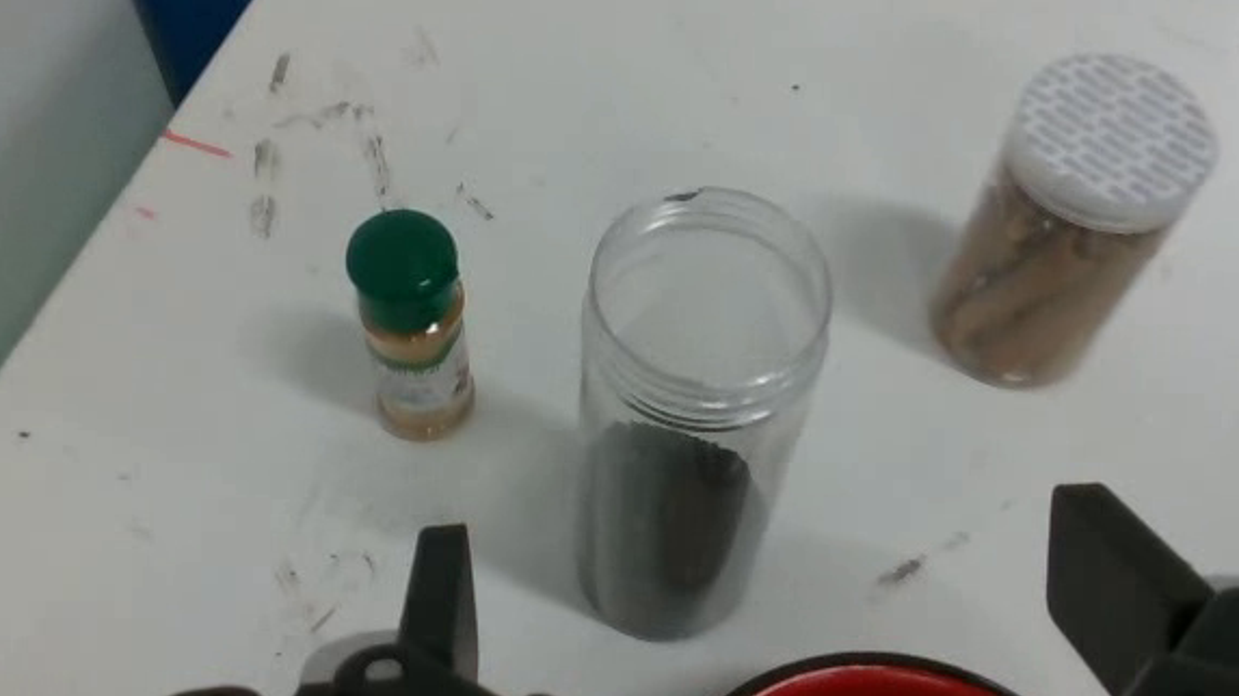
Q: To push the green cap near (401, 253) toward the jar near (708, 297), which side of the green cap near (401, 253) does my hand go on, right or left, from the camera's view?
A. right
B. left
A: B
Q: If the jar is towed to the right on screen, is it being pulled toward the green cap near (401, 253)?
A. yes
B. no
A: B
